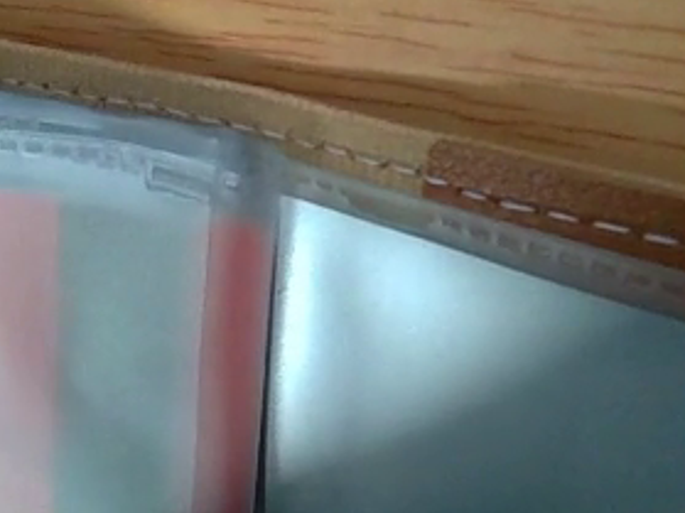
quick q: point (511, 204) under 3.1 cm from the cam? Yes or no? -> No.
Any idea how far point (69, 278) is from point (273, 204)? -> 1.9 cm.
For the log: distance between point (570, 474) and point (511, 204)? -> 2.1 cm.
